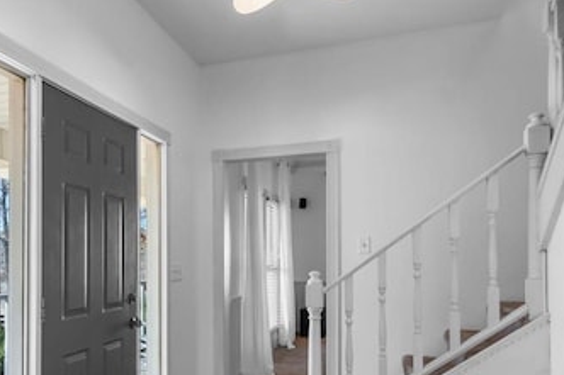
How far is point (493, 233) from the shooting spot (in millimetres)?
2711

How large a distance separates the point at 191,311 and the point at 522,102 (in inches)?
102

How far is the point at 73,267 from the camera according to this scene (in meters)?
2.20

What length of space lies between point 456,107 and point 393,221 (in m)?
0.84

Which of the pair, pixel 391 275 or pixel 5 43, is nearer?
pixel 5 43

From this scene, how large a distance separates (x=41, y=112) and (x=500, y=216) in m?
2.91

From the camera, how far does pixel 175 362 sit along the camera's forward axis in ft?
10.6

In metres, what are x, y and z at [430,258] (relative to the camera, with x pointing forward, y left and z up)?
(3.52, -0.96, -0.49)

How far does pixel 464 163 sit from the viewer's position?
3.59 m

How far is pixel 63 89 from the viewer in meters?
2.21

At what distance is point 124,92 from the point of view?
2.81 metres

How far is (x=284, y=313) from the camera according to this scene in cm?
663

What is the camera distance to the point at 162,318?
314cm

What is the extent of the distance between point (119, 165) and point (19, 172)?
0.72 metres

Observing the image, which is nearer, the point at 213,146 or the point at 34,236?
the point at 34,236

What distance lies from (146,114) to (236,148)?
3.14ft

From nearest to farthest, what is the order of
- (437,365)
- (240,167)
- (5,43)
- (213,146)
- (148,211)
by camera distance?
(5,43) < (437,365) < (148,211) < (213,146) < (240,167)

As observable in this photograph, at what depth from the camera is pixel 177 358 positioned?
327 centimetres

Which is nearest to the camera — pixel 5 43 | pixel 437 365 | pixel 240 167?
pixel 5 43

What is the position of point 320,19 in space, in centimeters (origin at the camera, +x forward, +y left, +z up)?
(343, -21, 105)

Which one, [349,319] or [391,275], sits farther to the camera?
[391,275]

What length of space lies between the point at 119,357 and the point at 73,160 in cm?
112

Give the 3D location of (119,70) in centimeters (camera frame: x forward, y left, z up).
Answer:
(277, 91, 65)
